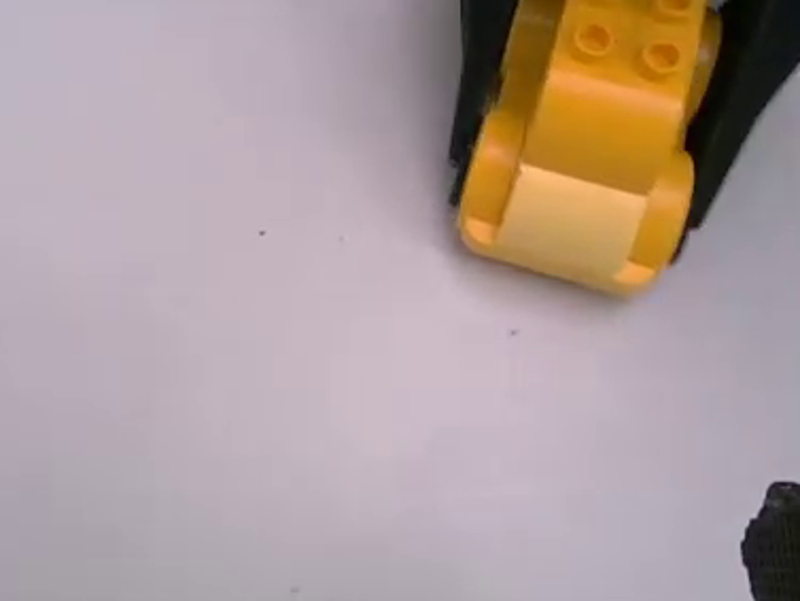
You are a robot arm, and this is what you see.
The gripper tips — how far from the yellow taxi? In centimetres, please. Digits only.
13.2
